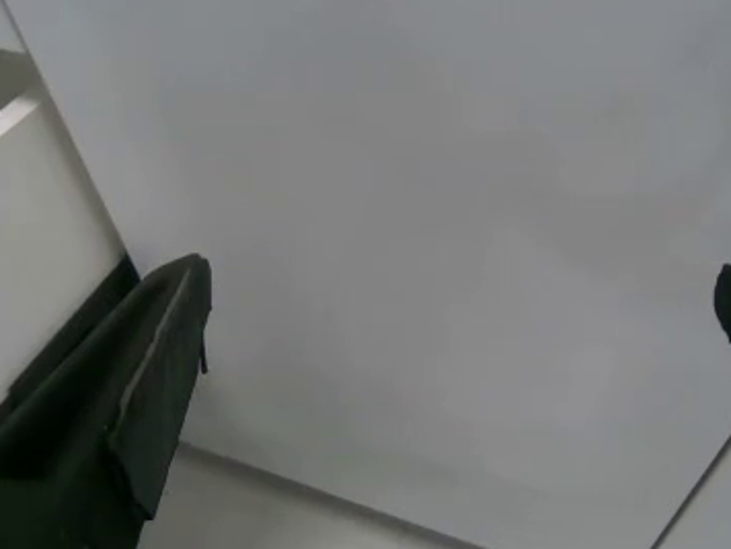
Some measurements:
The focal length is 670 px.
Of the spot at (688, 290) and the spot at (7, 276), which sits deeper in the scene?
the spot at (7, 276)
What is the distance between the camera and the spot at (101, 169)? Measure in cm.
40.6cm
what is distance between the spot at (101, 169) and the spot at (536, 315)
Measure in cm.
26.3cm
So how far away from us is the spot at (584, 274) in this picture? Measure in cm.
31.4cm
Compare the depth of the spot at (723, 237) and the spot at (536, 315). Which is farther?
the spot at (536, 315)
What's the as-the-crow-flies distance from the spot at (723, 237) to the spot at (7, 276)? Measure in cm.
39.2cm
how far away is the spot at (629, 309) from the camera in this shot
Measure in cm.
31.9cm
Length of the straight line joining the spot at (584, 274) and the spot at (629, 309)? Measure in cm.
3.0cm
